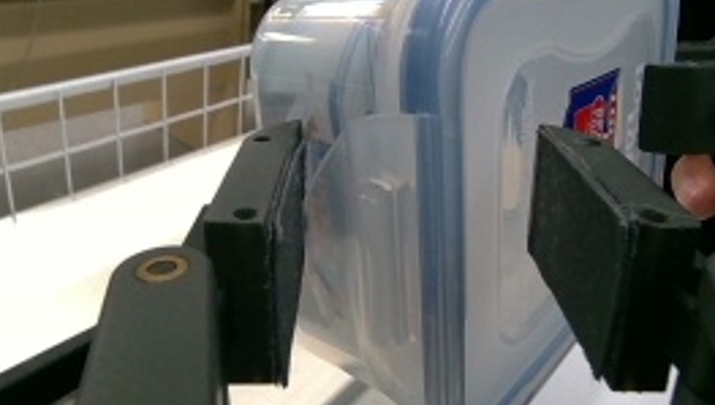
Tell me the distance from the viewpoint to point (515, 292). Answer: It's 12.5 cm away.
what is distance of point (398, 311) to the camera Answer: Maybe 10.6 cm.
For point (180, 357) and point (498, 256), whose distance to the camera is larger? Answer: Looks like point (498, 256).
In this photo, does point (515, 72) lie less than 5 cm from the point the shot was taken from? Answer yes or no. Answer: No
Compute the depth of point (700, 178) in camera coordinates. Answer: Roughly 20.3 cm.
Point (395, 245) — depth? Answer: It's 10.1 cm away.
